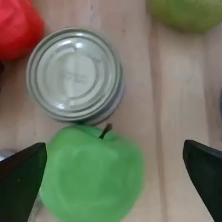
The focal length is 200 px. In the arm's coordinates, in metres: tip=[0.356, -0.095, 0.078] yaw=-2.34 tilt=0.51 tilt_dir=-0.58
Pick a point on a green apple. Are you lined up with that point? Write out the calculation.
Green apple: at (90, 175)
Going straight down, the gripper lands at: (114, 146)
Error right in the image ~ -0.017 m
Error up in the image ~ -0.019 m
Image right, in the arm's axes = (cos(yaw), sin(yaw)) = (cos(-2.34), sin(-2.34)) = (-0.696, -0.718)
Image up, in the arm's axes = (-sin(yaw), cos(yaw)) = (0.718, -0.696)
Move = error right * image right + error up * image up = -0.017 * (-0.696, -0.718) + (-0.019) * (0.718, -0.696) = (-0.002, 0.025) m
Target = tip + move = (0.356, -0.095) + (-0.002, 0.025) = (0.354, -0.070) m
Distance to move = sqrt((-0.002)**2 + 0.025**2) = 0.025 m
Lined up (within 0.02 m)? 0.025 >= 0.02, so no
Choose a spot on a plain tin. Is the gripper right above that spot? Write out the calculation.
Plain tin: at (74, 74)
Going straight down, the gripper lands at: (114, 146)
Error right in the image ~ -0.032 m
Error up in the image ~ 0.058 m
Image right, in the arm's axes = (cos(yaw), sin(yaw)) = (cos(-2.34), sin(-2.34)) = (-0.696, -0.718)
Image up, in the arm's axes = (-sin(yaw), cos(yaw)) = (0.718, -0.696)
Move = error right * image right + error up * image up = -0.032 * (-0.696, -0.718) + 0.058 * (0.718, -0.696) = (0.064, -0.017) m
Target = tip + move = (0.356, -0.095) + (0.064, -0.017) = (0.420, -0.112) m
Distance to move = sqrt(0.064**2 + (-0.017)**2) = 0.066 m
Lined up (within 0.02 m)? 0.066 >= 0.02, so no
